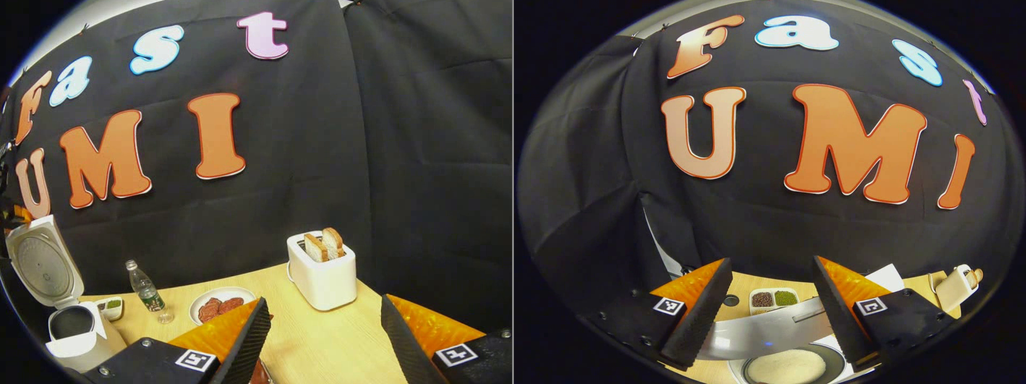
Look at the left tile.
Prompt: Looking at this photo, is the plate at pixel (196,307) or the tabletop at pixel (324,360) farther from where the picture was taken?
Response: The plate.

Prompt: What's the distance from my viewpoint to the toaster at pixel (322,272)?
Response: 16.8 in.

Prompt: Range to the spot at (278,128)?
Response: 29.1 in.

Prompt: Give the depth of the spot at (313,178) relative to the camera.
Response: 31.0 in.

